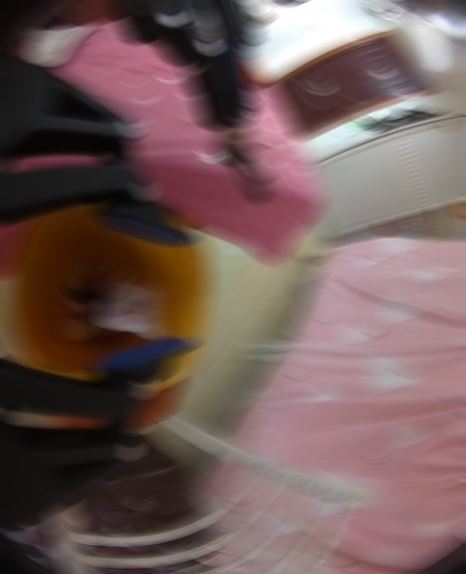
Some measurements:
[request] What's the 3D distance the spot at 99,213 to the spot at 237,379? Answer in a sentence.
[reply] Going straight from the spot at 99,213 to the spot at 237,379 covers 114.9 centimeters.
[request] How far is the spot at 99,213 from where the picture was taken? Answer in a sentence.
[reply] Looking through the camera, the spot at 99,213 is about 6.1 centimeters away.
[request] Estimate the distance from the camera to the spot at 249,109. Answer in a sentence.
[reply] The spot at 249,109 has a depth from the camera of 10.1 centimeters.
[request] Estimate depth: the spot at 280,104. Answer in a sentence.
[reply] From the lens, the spot at 280,104 is about 31.9 centimeters away.
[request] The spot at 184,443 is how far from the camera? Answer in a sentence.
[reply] The camera's distance to the spot at 184,443 comes out to 82.4 centimeters.
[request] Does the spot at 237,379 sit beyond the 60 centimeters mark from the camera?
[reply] Yep
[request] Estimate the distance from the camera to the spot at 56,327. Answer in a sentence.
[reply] Measured from the camera, the spot at 56,327 is 27.5 centimeters away.
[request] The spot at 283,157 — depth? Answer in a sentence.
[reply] As far as I can tell, the spot at 283,157 is 26.2 centimeters from the camera.
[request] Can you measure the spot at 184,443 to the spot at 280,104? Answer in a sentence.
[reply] The spot at 280,104 lies at a distance from the spot at 184,443 of about 123.4 centimeters.
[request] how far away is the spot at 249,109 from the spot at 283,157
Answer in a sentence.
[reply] Measured point to point, the spot at 283,157 and the spot at 249,109 are 18.4 centimeters apart.
